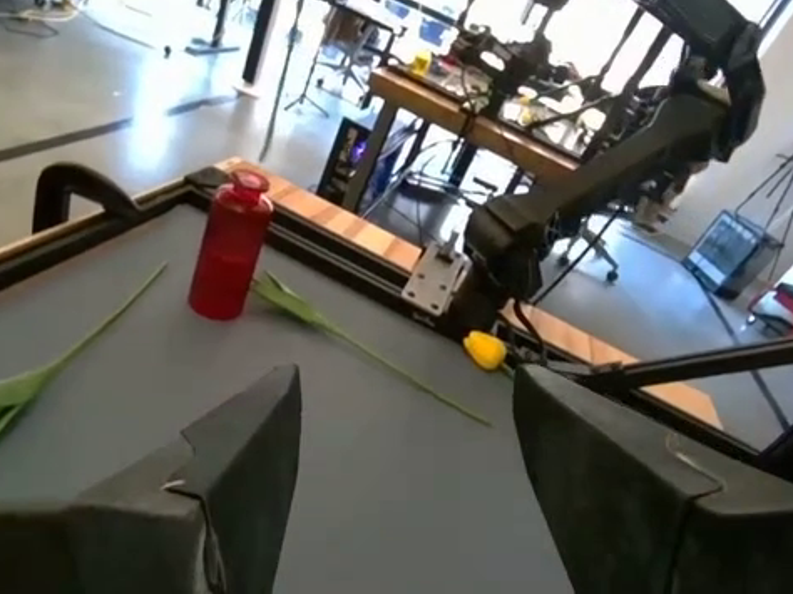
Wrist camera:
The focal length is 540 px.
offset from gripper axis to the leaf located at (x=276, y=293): left: 0.092 m / down: 0.123 m
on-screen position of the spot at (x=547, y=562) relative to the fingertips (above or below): below
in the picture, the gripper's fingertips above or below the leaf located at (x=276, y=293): below
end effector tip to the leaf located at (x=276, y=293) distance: 0.435 m
